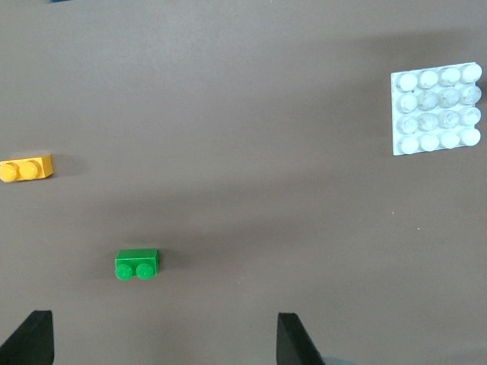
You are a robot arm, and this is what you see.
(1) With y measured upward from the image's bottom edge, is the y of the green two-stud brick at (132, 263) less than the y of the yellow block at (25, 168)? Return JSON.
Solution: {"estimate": "yes"}
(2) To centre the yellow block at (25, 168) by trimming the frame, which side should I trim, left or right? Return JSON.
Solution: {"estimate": "right"}
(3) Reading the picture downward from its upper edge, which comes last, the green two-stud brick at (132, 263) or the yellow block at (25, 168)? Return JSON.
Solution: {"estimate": "the green two-stud brick"}
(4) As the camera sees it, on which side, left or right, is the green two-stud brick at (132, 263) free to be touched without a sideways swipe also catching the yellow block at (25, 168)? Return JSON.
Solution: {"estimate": "right"}
